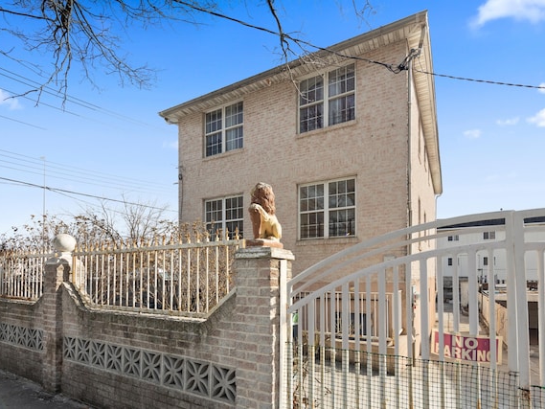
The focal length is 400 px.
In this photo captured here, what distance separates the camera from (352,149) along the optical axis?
10094 mm

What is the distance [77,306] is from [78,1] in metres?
4.17

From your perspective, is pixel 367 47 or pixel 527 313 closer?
pixel 527 313

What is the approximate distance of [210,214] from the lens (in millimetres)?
13262

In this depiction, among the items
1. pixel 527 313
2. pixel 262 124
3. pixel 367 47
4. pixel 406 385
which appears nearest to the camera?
pixel 527 313

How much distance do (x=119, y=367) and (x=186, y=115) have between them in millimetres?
10505

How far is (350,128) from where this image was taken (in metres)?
10.2

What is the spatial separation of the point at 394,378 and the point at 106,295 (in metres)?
4.34

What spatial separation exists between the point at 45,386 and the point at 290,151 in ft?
25.3

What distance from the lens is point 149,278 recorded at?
536 cm

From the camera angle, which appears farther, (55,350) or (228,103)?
(228,103)

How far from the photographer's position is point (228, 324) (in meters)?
4.15

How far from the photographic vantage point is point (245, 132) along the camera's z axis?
12.4 m

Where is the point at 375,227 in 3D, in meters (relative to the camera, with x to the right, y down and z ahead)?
(2.50, 0.55, 9.56)

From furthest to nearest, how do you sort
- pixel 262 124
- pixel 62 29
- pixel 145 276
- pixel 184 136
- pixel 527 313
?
pixel 184 136 → pixel 262 124 → pixel 145 276 → pixel 62 29 → pixel 527 313

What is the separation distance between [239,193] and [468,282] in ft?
31.5

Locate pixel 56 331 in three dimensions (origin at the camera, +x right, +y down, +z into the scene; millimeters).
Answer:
(-3315, 1961, 6273)

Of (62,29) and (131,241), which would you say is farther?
(131,241)

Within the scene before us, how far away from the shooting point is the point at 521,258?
292 cm

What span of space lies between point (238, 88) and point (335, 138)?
3.78m

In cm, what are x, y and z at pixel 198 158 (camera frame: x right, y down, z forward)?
(-251, -157, 1375)

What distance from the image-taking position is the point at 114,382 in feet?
17.7

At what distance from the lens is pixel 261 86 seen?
12017 mm
